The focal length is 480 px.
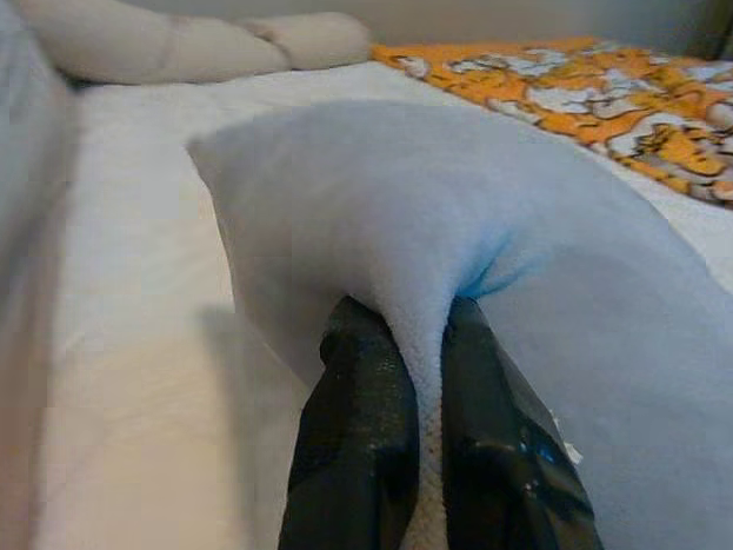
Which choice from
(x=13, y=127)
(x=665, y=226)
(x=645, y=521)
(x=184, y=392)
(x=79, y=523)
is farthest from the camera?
(x=13, y=127)

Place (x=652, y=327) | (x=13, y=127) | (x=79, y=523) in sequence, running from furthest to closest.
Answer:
(x=13, y=127) > (x=79, y=523) > (x=652, y=327)

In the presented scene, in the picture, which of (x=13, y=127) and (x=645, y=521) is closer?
(x=645, y=521)

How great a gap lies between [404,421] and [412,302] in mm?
19

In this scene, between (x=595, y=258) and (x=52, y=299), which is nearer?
(x=595, y=258)

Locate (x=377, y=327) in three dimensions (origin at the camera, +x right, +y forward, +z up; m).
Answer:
(0.002, 0.074, -0.008)

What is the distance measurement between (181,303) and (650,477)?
16.21 inches

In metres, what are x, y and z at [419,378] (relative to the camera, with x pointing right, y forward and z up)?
(0.008, 0.068, -0.015)

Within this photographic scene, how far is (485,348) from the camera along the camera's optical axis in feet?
0.230

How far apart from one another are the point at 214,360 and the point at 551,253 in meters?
0.318

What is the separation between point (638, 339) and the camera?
0.106 m

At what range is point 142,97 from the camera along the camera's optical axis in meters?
0.915

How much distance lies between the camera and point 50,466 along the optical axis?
0.288 m

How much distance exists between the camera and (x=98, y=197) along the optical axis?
592 mm

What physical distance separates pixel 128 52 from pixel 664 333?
1.068 m

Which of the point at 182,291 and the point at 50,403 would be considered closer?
the point at 50,403

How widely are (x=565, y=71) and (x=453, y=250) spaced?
1281 millimetres

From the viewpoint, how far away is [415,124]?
15.4cm

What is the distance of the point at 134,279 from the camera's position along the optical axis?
46.1cm

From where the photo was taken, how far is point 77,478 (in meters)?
0.296

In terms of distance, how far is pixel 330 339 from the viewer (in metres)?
0.075

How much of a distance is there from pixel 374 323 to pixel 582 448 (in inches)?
1.88

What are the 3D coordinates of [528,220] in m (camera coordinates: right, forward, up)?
(0.040, 0.118, 0.013)
